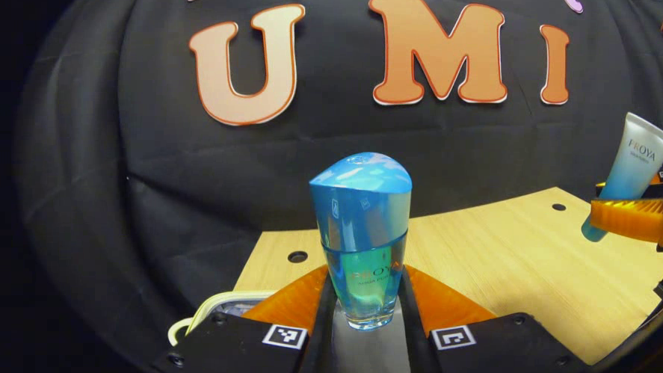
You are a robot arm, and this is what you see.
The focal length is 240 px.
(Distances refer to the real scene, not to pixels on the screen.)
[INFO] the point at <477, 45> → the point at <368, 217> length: 0.663 metres
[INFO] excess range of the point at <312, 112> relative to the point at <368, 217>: 0.468 metres
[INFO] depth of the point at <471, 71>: 0.476 metres
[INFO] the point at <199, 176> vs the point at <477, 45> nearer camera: the point at <477, 45>
